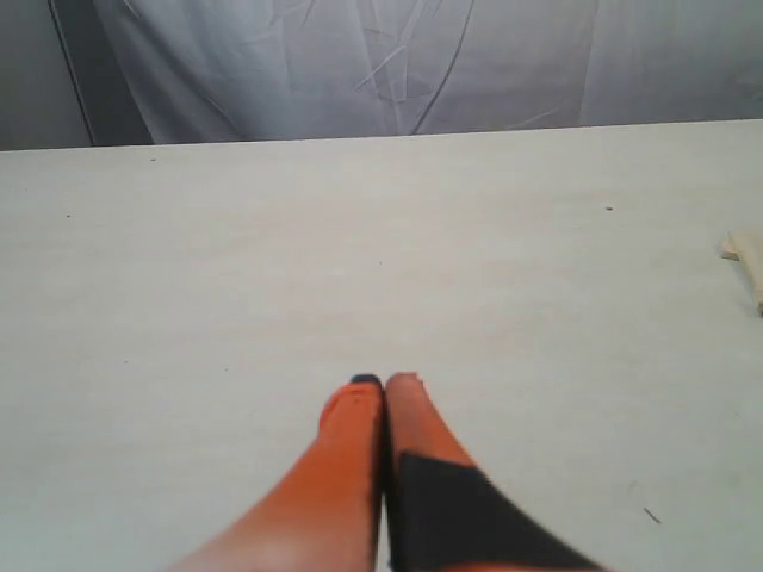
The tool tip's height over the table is 16.9 centimeters.
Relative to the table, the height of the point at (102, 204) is 0.0 centimeters.
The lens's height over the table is 26.2 centimeters.
